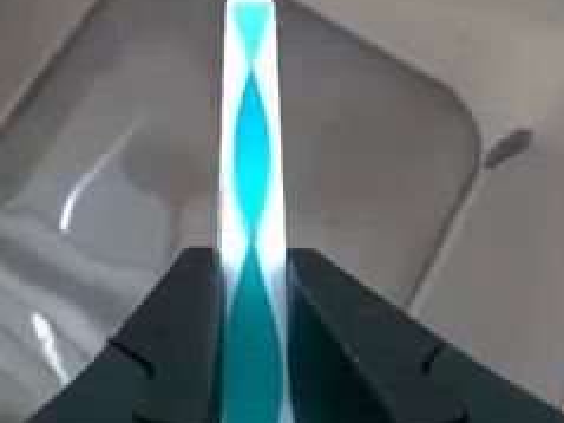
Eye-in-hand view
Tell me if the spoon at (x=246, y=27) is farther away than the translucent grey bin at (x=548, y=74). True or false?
false
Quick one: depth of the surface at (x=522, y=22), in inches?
8
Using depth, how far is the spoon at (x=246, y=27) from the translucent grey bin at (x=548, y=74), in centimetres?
11
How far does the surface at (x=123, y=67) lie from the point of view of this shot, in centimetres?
22
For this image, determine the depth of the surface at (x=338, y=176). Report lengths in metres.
0.22
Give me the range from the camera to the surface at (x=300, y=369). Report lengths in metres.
0.09
